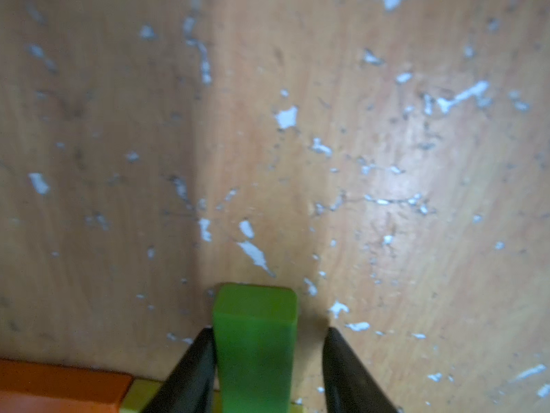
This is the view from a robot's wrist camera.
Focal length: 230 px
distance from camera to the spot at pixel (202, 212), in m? 0.078 m
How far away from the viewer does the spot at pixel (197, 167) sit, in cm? 7.3 cm
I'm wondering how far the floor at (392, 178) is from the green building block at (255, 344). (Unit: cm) 7.0 cm
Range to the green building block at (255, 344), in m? 0.082 m
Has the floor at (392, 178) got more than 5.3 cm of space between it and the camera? yes
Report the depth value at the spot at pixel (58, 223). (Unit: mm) 82 mm
